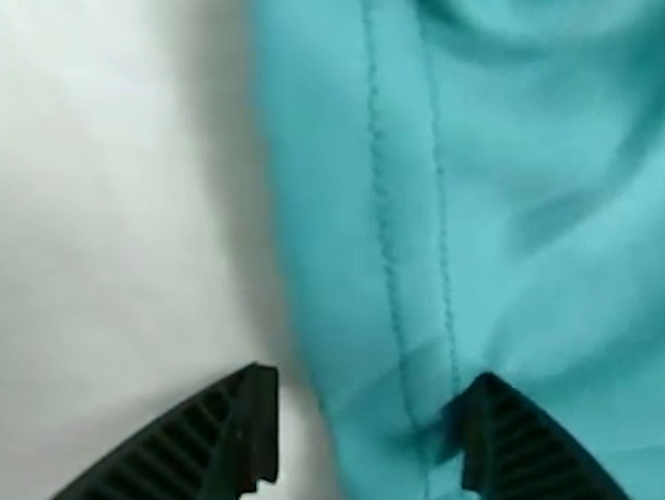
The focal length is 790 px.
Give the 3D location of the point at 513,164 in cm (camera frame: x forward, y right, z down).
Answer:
(12.6, 2.9, -1.4)

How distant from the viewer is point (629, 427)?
0.146 m

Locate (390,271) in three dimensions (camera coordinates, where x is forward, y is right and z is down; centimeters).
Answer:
(12.5, 0.9, 0.3)

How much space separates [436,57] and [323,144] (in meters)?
0.021

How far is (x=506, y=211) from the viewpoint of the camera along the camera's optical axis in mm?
130

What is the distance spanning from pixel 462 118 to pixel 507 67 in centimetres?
1.0

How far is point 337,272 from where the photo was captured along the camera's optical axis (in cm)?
12.5

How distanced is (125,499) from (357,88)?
6.4cm

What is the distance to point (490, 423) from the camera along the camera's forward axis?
4.45 inches

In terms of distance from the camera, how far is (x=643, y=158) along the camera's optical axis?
130mm

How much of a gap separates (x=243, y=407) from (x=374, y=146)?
0.044m

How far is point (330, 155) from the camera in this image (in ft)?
0.391

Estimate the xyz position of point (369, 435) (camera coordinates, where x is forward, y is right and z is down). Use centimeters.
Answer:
(13.8, 0.6, 3.3)

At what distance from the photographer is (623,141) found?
130 millimetres

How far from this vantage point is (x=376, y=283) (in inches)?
4.95

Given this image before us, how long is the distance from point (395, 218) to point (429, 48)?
2.6 centimetres

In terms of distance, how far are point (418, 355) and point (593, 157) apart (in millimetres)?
43

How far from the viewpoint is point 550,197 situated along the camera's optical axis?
0.130 m
